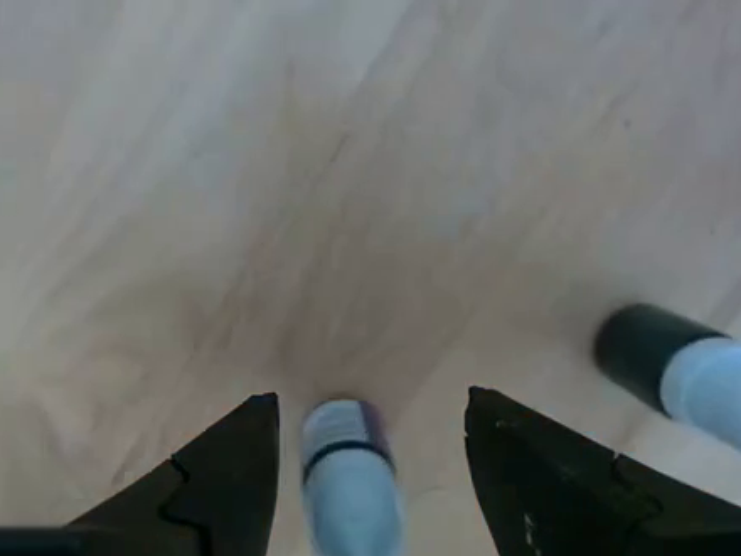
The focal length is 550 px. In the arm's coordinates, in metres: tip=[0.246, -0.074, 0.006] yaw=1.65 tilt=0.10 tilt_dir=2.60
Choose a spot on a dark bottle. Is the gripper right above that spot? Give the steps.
Dark bottle: at (718, 371)
Going straight down, the gripper lands at: (368, 403)
Error right in the image ~ 0.056 m
Error up in the image ~ 0.013 m
Image right, in the arm's axes = (cos(yaw), sin(yaw)) = (cos(1.65), sin(1.65)) = (-0.079, 0.997)
Image up, in the arm's axes = (-sin(yaw), cos(yaw)) = (-0.997, -0.079)
Move = error right * image right + error up * image up = 0.056 * (-0.079, 0.997) + 0.013 * (-0.997, -0.079) = (-0.017, 0.055) m
Target = tip + move = (0.246, -0.074) + (-0.017, 0.055) = (0.229, -0.019) m
Distance to move = sqrt((-0.017)**2 + 0.055**2) = 0.058 m
Lined up (within 0.02 m)? 0.058 >= 0.02, so no
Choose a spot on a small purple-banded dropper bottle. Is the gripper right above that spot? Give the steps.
Small purple-banded dropper bottle: at (347, 489)
Going straight down, the gripper lands at: (368, 403)
Error right in the image ~ -0.006 m
Error up in the image ~ -0.006 m
Image right, in the arm's axes = (cos(yaw), sin(yaw)) = (cos(1.65), sin(1.65)) = (-0.079, 0.997)
Image up, in the arm's axes = (-sin(yaw), cos(yaw)) = (-0.997, -0.079)
Move = error right * image right + error up * image up = -0.006 * (-0.079, 0.997) + (-0.006) * (-0.997, -0.079) = (0.006, -0.006) m
Target = tip + move = (0.246, -0.074) + (0.006, -0.006) = (0.252, -0.080) m
Distance to move = sqrt(0.006**2 + (-0.006)**2) = 0.008 m
Lined up (within 0.02 m)? 0.008 < 0.02, so yes
